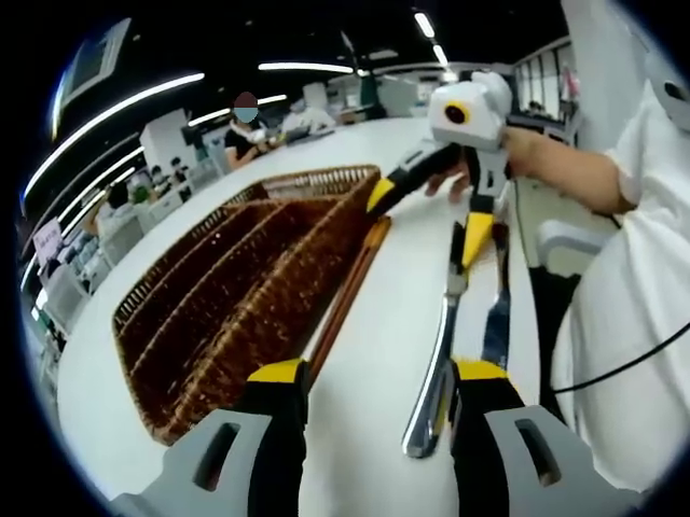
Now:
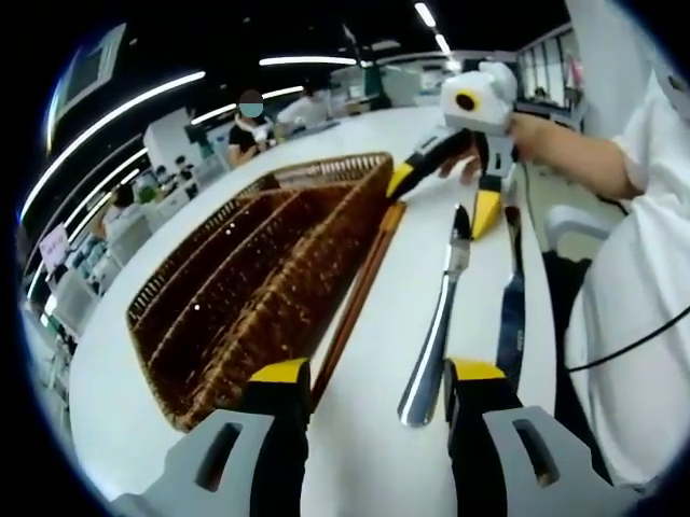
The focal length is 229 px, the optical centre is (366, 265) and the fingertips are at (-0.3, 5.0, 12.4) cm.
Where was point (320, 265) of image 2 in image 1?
[301, 282]
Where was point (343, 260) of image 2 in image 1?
[324, 277]
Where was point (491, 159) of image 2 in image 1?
[482, 178]
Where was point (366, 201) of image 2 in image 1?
[349, 217]
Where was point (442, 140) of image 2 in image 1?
[428, 155]
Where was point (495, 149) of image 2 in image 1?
[487, 166]
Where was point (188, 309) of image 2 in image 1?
[169, 320]
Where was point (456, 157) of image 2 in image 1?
[443, 174]
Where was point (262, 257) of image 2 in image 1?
[244, 271]
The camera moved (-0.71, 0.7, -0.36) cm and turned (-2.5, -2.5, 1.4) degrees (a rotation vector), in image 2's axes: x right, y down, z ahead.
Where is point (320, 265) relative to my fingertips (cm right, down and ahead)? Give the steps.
Same point in image 1: (301, 282)
Lens distortion: too large to triangulate
Estimated depth: about 16.2 cm
Right of the camera = (x - centre x) * depth / focal length = (320 - 366) * 16.2 / 229 = -3.3 cm
Down from the camera = (y - centre y) * depth / focal length = (265 - 265) * 16.2 / 229 = 0.0 cm
From the fingertips = (right, down, depth) - fingertips = (-3.3, 0.0, 16.2) - (-0.3, 5.0, 12.4) = (-3.0, -5.0, 3.8) cm
Would closing now pinch that exact spot? no
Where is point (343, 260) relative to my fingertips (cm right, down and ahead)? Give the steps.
Same point in image 1: (324, 277)
Lens distortion: small
With the camera's turn undone = (324, 277) rotated by (2.5, 2.5, -1.4) degrees = (334, 268)
Disparity in x = 334 - 343 = -9 px, too small to triangulate
Estimated depth: about 18.7 cm
Right of the camera = (x - centre x) * depth / focal length = (343 - 366) * 18.7 / 229 = -1.9 cm
Down from the camera = (y - centre y) * depth / focal length = (260 - 265) * 18.7 / 229 = -0.4 cm
From the fingertips = (right, down, depth) - fingertips = (-1.9, -0.4, 18.7) - (-0.3, 5.0, 12.4) = (-1.6, -5.4, 6.3) cm
Would closing now pinch that exact spot? no
